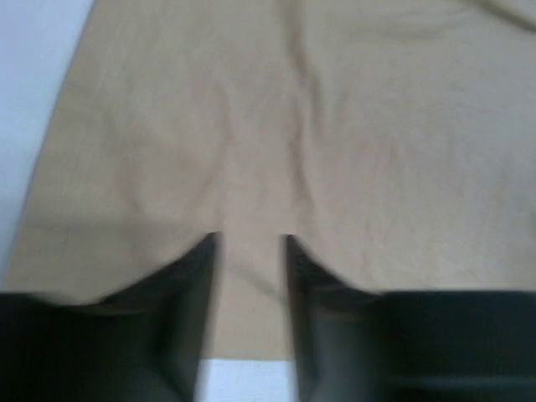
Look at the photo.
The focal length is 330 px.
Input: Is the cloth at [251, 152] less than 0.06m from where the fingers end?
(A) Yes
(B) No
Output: (B) No
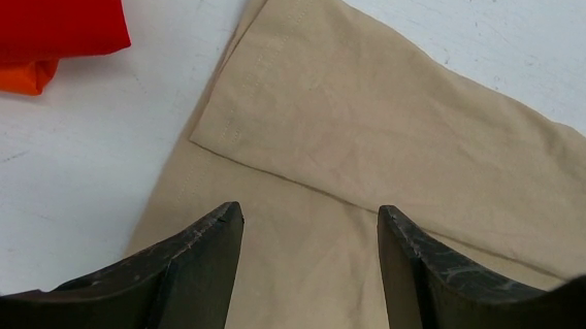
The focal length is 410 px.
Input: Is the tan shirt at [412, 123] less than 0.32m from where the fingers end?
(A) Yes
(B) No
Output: (A) Yes
